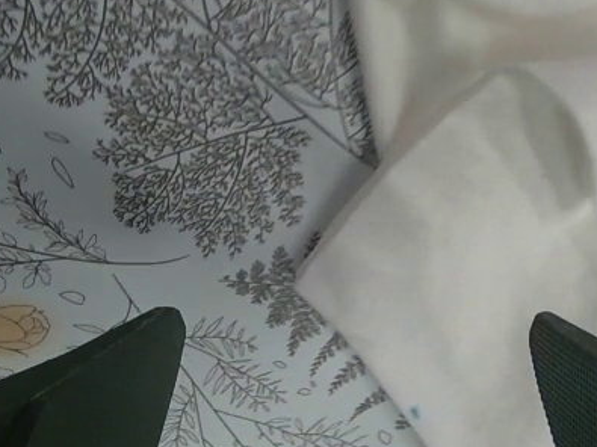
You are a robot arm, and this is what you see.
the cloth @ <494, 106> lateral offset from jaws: right by 4.4 centimetres
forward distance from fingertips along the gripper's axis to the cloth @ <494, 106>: 7.2 centimetres
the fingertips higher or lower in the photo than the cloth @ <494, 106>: lower
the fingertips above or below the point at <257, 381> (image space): above
